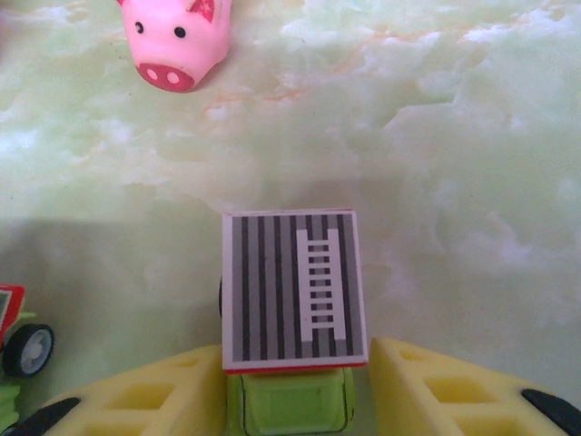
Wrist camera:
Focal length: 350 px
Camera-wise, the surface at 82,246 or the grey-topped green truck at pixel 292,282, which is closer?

The grey-topped green truck at pixel 292,282 sits closer.

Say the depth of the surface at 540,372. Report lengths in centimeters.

About 9.6 cm.

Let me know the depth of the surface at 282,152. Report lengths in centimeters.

Maybe 11.2 cm.

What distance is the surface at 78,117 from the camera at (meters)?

0.114 m or so.

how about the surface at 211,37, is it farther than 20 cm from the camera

no

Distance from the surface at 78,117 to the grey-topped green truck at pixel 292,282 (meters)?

Around 0.095 m, point to point.

